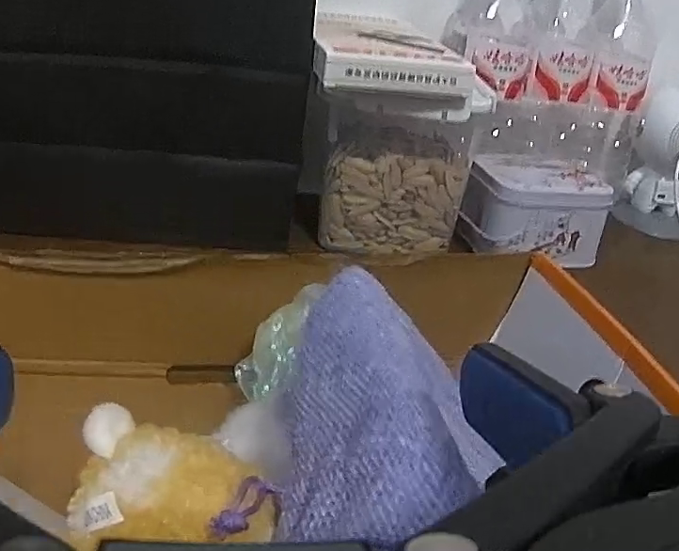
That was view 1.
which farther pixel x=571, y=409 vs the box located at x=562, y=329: The box located at x=562, y=329
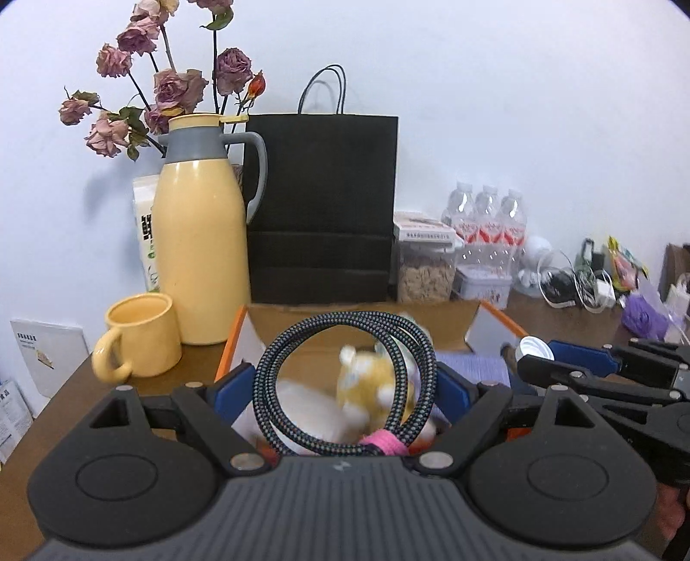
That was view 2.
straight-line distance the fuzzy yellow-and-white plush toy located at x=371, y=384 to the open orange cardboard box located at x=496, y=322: 23.8cm
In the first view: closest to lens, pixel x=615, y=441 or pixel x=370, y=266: Pixel x=615, y=441
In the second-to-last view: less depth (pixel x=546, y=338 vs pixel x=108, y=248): Pixel x=546, y=338
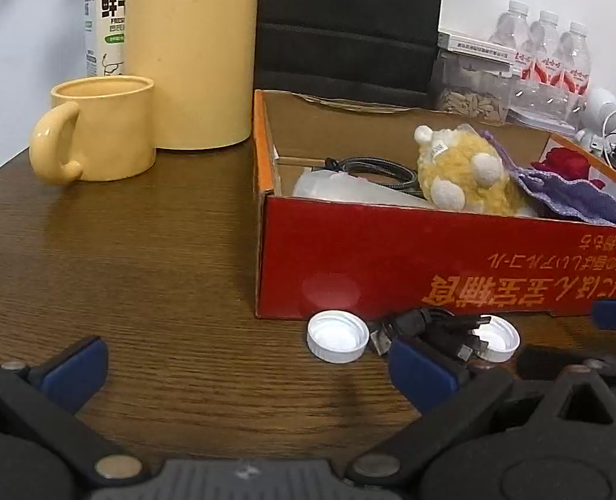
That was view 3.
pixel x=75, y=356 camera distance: 11.0cm
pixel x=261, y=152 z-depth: 23.0cm
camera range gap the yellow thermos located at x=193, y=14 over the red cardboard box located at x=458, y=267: 13.7cm
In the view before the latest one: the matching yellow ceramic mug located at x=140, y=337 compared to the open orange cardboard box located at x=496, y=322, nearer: The matching yellow ceramic mug
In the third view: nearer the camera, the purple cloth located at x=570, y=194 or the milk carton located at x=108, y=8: The purple cloth
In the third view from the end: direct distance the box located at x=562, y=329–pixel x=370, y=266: 10.3cm
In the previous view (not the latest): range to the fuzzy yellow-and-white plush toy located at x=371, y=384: 23.4cm
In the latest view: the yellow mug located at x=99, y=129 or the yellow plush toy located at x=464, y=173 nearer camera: The yellow plush toy
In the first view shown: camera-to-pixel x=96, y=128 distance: 43.7cm
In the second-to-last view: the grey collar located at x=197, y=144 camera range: 35.3cm
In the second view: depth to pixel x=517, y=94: 54.3cm
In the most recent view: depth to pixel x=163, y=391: 17.7cm
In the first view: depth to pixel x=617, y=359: 30.1cm
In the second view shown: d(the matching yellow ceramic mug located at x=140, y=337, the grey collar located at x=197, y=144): 24.8cm
